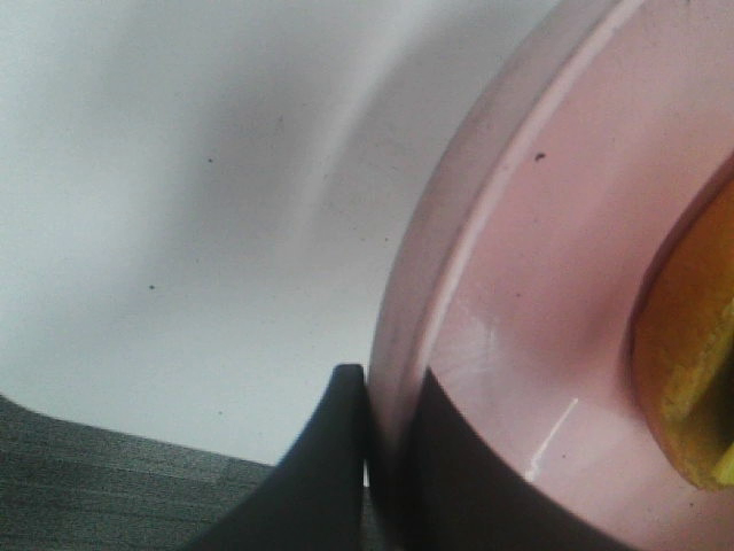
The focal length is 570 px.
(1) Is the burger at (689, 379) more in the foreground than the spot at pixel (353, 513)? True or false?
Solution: False
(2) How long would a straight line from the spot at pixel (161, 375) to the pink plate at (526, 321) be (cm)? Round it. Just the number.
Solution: 12
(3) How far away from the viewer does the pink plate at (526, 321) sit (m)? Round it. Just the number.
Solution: 0.13
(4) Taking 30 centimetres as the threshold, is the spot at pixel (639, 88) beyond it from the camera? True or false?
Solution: False
